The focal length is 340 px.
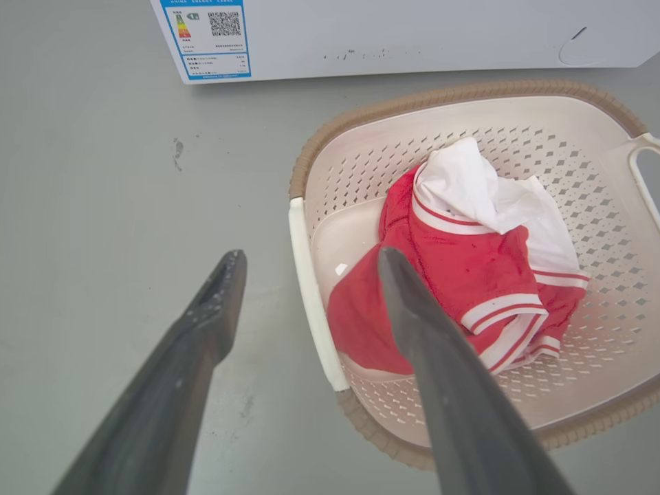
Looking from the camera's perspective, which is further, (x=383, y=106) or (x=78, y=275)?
(x=78, y=275)

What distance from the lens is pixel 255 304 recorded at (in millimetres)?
365

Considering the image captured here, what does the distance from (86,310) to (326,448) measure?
289 mm

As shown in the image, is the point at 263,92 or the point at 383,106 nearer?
the point at 383,106

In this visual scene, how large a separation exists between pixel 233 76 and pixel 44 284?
12.40 inches

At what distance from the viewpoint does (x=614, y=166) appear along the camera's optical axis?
0.953 feet

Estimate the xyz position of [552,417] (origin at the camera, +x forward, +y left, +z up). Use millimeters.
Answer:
(242, -159, -122)

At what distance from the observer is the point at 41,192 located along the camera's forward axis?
0.38m

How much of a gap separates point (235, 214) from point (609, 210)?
0.37m

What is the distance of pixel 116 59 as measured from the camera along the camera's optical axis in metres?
0.42

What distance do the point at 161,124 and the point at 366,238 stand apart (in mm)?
288

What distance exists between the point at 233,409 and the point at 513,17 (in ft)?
1.64

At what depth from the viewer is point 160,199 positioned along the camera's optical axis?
1.256ft

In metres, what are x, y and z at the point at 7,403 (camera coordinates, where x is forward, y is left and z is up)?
(0.322, 0.328, -0.160)

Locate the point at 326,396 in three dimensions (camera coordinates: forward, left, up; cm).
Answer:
(34.8, 0.4, -15.2)

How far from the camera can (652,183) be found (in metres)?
0.43

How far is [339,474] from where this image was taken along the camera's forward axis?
12.98 inches

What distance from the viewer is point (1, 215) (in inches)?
14.40

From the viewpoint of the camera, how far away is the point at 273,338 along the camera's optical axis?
35.7cm

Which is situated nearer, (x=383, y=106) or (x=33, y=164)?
(x=383, y=106)

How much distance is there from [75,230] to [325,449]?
361 mm
